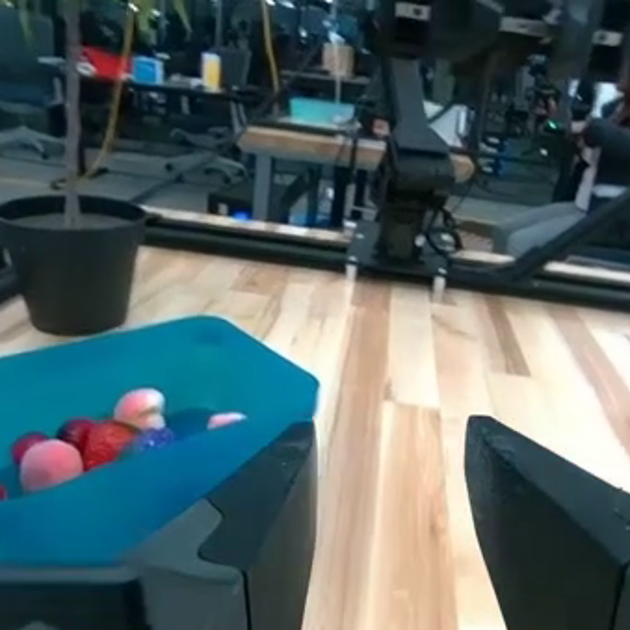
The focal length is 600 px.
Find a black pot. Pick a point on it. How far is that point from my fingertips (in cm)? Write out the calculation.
Where the fingertips would meet: pixel (389, 445), depth ~ 11.0 cm
Black pot: pixel (73, 262), depth ~ 48.1 cm
Ahead = object depth - fingertip depth = 48.1 - 11.0 = 37.1 cm
Right of the fingertips ~ -21.9 cm
Down from the fingertips ~ -8.1 cm
Total distance = sqrt(ahead**2 + right**2 + down**2) = sqrt(37.1**2 + (-21.9)**2 + (-8.1)**2) = 43.8 cm
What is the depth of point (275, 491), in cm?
7.6
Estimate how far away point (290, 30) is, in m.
4.146
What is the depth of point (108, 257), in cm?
49.7
